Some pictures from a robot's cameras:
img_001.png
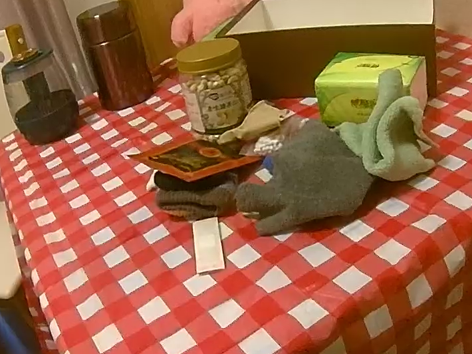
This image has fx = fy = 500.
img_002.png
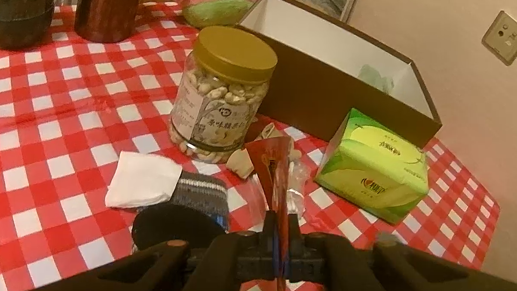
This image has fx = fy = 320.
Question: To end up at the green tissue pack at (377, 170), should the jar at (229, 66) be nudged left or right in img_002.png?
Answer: Right.

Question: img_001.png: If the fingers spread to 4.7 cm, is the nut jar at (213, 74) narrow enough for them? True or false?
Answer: False.

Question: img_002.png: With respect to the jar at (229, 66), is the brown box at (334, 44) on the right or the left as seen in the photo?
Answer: Right.

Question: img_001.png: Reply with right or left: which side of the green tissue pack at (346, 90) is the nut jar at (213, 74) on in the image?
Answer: Left.

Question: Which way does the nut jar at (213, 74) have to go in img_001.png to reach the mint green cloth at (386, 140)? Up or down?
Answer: Down.

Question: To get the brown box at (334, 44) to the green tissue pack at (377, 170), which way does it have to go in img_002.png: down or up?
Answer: Down.

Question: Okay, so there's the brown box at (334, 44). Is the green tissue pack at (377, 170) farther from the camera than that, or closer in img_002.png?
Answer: Closer.

